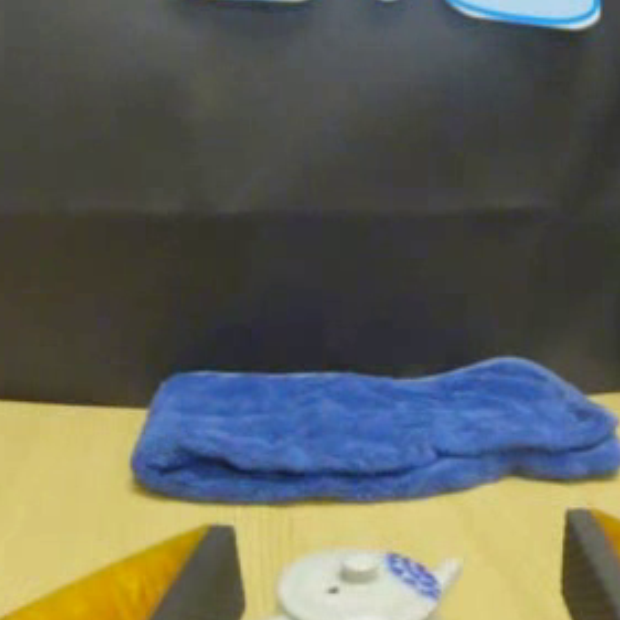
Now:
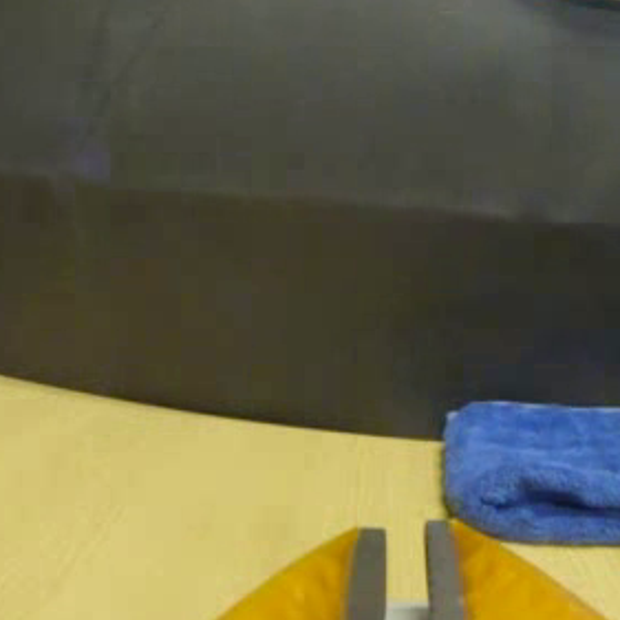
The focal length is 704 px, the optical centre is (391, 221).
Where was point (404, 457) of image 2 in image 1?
[115, 425]
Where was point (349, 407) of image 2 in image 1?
[72, 386]
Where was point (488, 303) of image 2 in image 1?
[174, 288]
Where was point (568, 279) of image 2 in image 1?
[244, 262]
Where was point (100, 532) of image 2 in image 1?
out of view
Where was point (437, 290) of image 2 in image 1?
[128, 280]
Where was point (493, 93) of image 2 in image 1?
[159, 100]
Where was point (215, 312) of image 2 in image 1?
out of view
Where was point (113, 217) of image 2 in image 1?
out of view
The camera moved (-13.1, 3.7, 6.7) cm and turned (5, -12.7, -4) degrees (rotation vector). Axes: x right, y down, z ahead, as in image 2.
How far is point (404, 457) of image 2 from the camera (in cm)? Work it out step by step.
In image 1: (115, 425)
Lens distortion: too large to triangulate
Depth ≈ 48.2 cm
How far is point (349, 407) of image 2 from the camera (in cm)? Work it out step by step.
In image 1: (72, 386)
Lens distortion: too large to triangulate
Depth ≈ 52.4 cm
